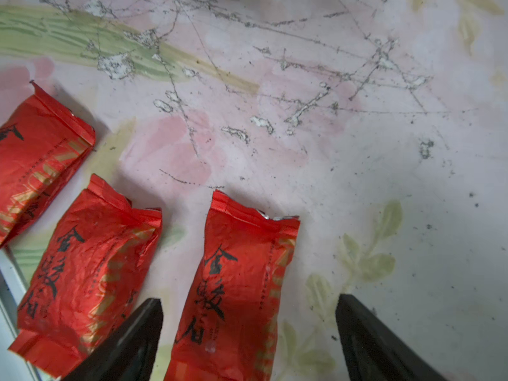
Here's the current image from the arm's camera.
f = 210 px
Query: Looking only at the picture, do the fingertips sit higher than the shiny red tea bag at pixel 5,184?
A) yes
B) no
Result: B
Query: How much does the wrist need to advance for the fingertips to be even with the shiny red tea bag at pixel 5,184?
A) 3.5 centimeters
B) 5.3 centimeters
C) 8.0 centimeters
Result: B
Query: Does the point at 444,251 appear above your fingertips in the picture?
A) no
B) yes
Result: B
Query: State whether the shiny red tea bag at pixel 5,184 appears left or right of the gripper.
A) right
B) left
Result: B
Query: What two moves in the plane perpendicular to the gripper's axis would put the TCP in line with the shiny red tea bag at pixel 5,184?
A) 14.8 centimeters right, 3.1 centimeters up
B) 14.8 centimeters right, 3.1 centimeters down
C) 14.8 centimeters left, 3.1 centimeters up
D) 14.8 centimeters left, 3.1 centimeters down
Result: C
